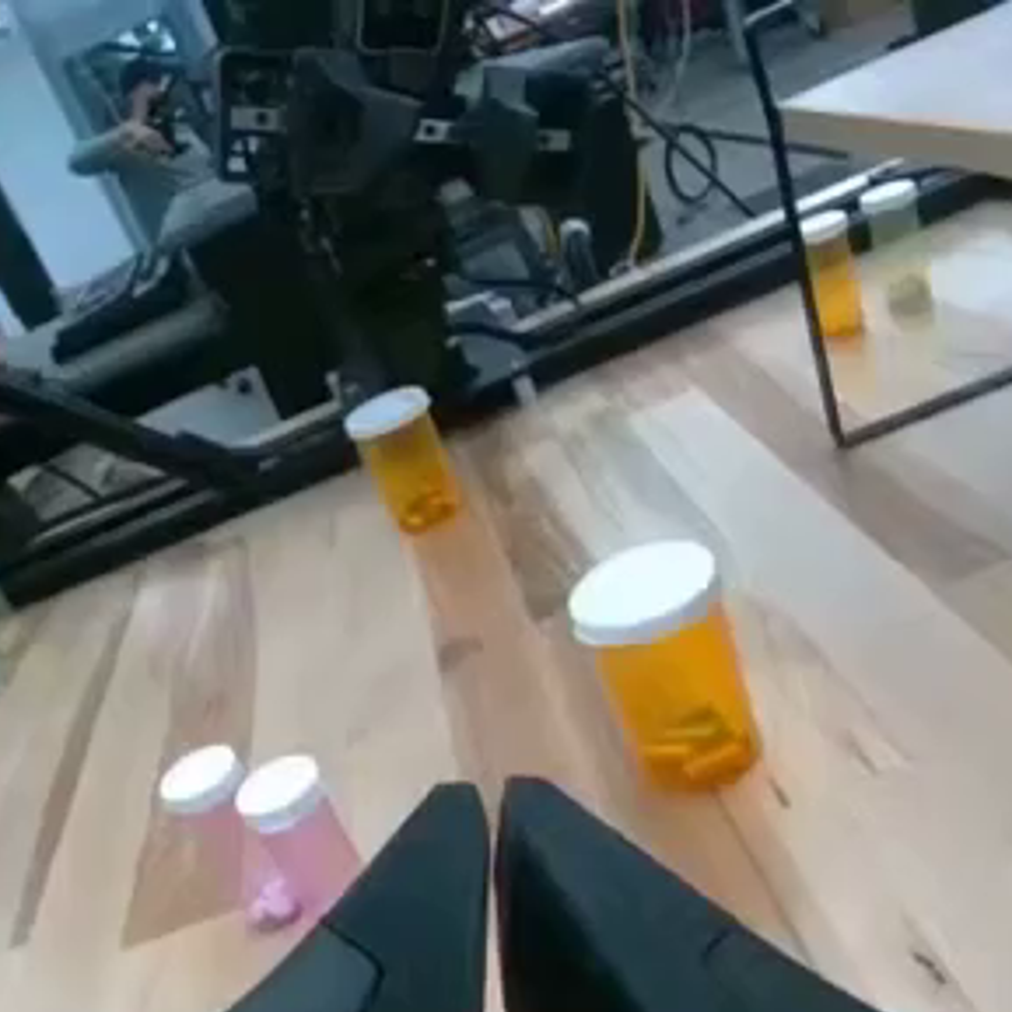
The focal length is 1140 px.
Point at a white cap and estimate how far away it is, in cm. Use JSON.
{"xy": [646, 593], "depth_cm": 32.0}
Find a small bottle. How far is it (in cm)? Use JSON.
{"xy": [835, 281], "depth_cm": 55.0}
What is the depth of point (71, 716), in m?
0.53
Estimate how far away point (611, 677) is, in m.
0.33
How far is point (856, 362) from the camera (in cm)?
51.8
